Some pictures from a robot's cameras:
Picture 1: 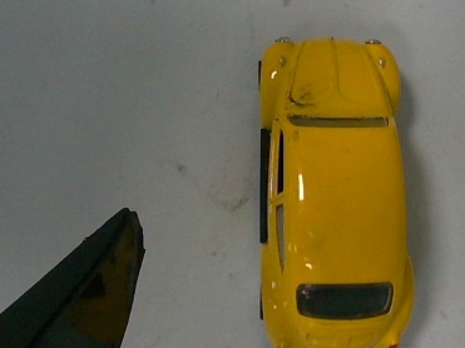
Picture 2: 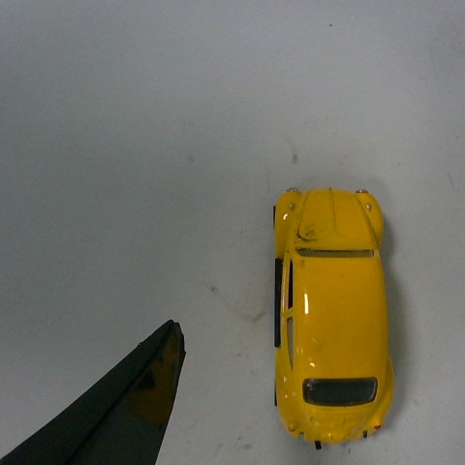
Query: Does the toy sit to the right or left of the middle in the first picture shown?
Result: Right.
